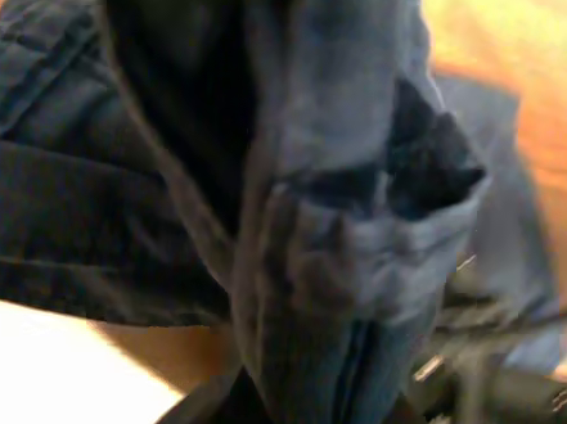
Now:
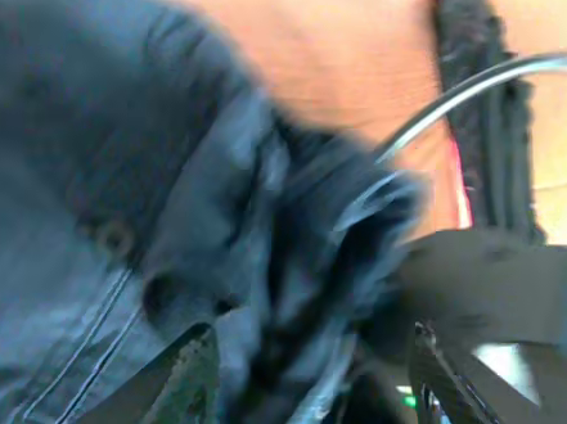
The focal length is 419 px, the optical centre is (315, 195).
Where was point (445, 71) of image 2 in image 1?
out of view
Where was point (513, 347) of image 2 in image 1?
out of view
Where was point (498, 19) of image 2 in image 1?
out of view
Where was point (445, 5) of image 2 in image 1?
out of view
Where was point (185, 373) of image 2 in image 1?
on the gripper
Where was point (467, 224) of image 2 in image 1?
out of view
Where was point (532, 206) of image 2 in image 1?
out of view
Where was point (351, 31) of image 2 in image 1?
out of view
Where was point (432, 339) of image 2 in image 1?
on the gripper
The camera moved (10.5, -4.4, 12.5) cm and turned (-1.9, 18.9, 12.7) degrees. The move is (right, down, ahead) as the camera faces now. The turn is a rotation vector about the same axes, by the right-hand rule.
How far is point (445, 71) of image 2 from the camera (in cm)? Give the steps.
In image 1: out of view, so can't triangulate
Depth ≈ 58.7 cm
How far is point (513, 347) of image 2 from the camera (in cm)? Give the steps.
In image 1: out of view, so can't triangulate
Depth ≈ 9.2 cm
